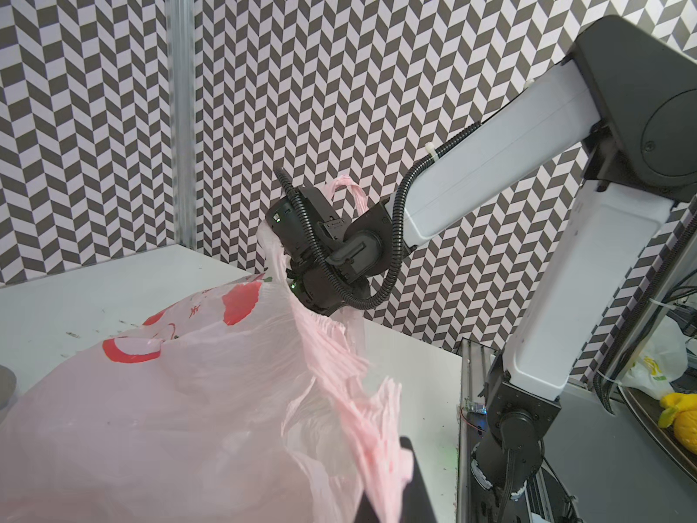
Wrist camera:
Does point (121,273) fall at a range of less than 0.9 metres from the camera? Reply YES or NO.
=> YES.
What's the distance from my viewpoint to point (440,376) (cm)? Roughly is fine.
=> 49 centimetres.
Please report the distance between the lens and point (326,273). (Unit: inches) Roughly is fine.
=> 12 inches.
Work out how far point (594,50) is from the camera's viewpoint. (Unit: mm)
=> 193 millimetres.
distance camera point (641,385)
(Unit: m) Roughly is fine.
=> 0.51 metres.
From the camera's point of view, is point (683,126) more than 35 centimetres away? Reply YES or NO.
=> NO.
